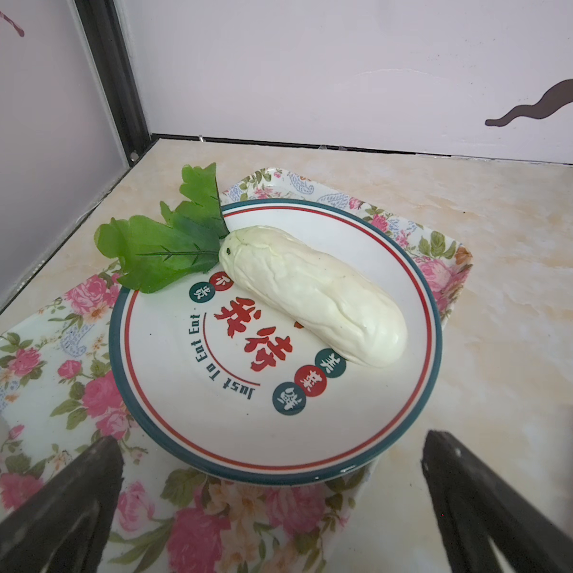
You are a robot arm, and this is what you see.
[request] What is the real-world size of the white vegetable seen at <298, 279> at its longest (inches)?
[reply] about 4.7 in
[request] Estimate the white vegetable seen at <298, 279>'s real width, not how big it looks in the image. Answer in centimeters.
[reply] about 3.9 cm
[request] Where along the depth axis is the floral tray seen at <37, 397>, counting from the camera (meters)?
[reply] about 0.185 m
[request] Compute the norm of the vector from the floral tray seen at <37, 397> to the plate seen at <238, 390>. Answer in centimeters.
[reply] about 11.7 cm
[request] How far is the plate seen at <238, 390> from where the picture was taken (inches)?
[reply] about 7.0 in
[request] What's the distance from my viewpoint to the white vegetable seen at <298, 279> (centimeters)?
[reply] about 17.7 cm
